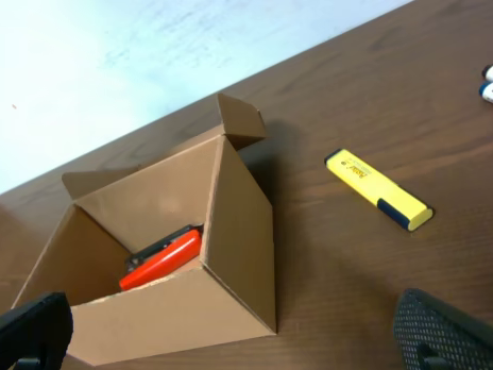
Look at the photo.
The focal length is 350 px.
A speaker who always confuses left and right asks for 'the left one' of the red marker at pixel x=183, y=250 and the yellow marker at pixel x=397, y=203 in this picture. Which do they actually want, the yellow marker at pixel x=397, y=203 or the red marker at pixel x=183, y=250?
Answer: The yellow marker
Would the yellow marker at pixel x=397, y=203 have to move leftward in the picture to reach its centre?
Answer: Yes
